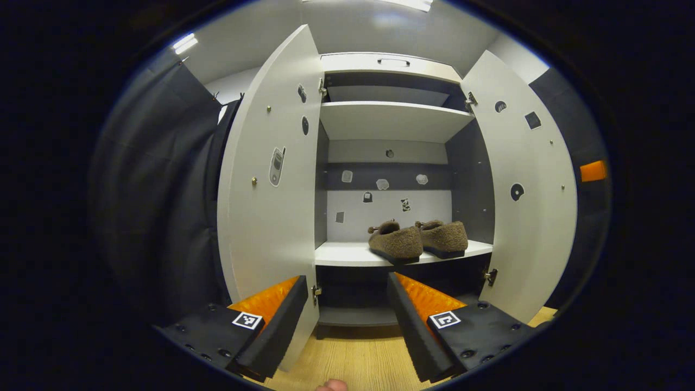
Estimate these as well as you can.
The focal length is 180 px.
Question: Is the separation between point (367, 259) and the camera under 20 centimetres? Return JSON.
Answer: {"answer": false}

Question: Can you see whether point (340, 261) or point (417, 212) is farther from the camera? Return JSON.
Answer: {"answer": "point (417, 212)"}

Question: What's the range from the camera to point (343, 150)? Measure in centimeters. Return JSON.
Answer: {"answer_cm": 67.8}

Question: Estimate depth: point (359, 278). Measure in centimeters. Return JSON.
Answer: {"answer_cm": 57.1}

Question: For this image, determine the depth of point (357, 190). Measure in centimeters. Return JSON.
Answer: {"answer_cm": 65.5}

